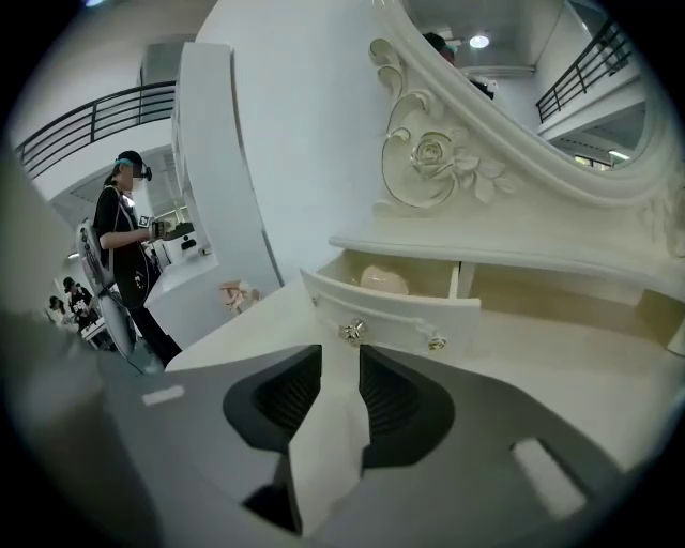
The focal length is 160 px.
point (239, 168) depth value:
24.6 in
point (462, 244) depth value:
5.6 in
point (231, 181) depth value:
24.3 in
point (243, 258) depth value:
29.0 in
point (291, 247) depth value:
26.9 in
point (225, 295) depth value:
26.1 in
